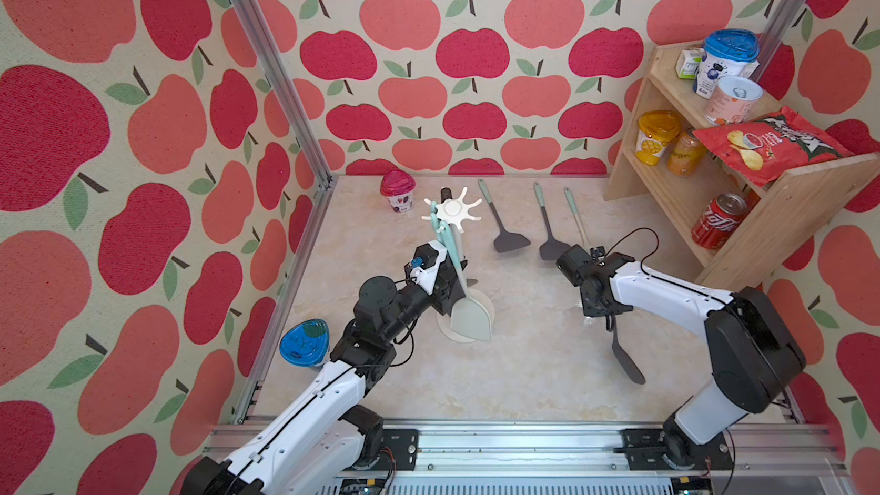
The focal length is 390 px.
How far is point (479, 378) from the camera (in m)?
0.846
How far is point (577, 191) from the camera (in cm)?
119.1
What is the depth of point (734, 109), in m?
0.685
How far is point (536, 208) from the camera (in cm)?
115.4
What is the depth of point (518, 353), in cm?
88.6
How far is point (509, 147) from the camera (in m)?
1.190
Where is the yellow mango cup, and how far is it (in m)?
(657, 128), 0.909 m
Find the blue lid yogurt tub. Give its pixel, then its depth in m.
(726, 53), 0.706 m
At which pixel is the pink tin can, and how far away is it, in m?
(731, 100), 0.681 m
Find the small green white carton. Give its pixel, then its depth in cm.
(689, 59), 79.5 cm
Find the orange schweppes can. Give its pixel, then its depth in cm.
(685, 155), 88.4 cm
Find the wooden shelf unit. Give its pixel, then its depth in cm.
(659, 162), 96.3 cm
